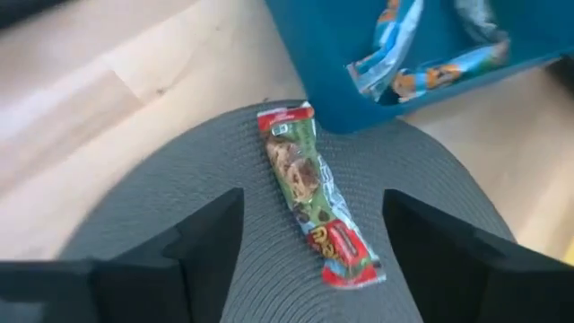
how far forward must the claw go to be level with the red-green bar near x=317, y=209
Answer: 7 cm
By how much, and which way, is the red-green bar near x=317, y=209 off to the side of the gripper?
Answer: 1 cm right
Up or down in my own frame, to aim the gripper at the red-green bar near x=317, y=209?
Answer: down
